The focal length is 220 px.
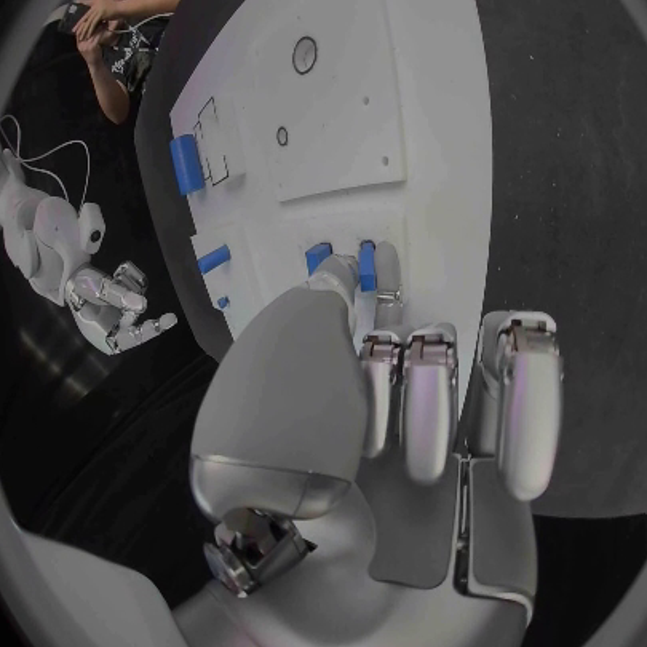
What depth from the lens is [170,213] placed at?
0.379m

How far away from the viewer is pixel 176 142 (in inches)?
7.83

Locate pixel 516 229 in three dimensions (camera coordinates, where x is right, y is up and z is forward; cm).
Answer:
(11.3, 4.3, 8.9)

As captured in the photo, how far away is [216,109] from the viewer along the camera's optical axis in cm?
15.1

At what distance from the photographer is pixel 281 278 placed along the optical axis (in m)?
0.227

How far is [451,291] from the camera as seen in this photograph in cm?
12.9

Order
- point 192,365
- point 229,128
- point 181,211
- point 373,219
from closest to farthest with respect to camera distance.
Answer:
point 373,219, point 229,128, point 181,211, point 192,365

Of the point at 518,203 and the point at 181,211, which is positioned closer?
the point at 518,203

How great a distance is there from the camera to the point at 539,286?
9.2cm

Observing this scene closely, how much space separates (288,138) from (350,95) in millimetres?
57

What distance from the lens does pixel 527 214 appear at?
0.267ft

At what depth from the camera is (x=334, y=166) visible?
0.129 metres

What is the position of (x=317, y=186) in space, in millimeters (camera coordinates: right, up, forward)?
(-6, 79, 144)

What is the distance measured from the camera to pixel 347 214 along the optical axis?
14.3 cm

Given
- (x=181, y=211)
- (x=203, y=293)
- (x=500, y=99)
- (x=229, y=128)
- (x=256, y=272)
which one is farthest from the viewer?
(x=203, y=293)

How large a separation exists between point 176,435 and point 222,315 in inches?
28.26

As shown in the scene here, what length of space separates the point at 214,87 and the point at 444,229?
0.832 feet

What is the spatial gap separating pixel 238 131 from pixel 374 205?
0.151 metres

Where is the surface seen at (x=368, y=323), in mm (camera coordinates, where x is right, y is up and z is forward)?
(39, 0, 185)

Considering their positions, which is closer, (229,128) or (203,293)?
(229,128)

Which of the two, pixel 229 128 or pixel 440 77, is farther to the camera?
pixel 229 128

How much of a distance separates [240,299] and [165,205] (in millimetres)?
314

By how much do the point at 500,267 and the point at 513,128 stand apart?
2.69 inches
